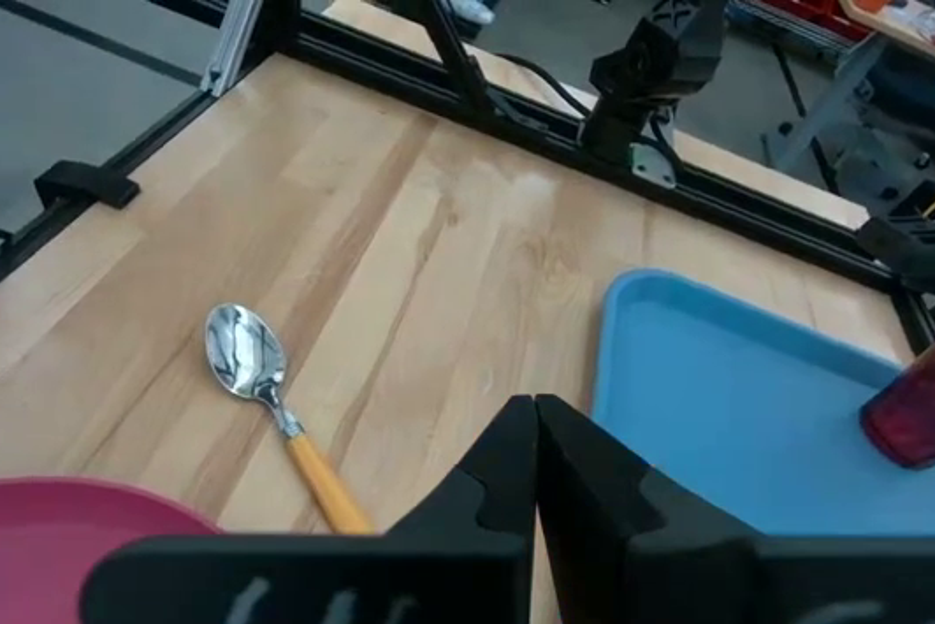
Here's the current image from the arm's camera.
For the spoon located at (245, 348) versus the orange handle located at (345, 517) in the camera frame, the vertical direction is up.
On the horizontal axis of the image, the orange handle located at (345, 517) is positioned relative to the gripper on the left.
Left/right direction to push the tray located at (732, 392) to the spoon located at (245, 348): left.
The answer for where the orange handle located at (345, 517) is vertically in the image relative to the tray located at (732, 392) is down.
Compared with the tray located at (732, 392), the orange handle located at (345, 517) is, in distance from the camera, closer.
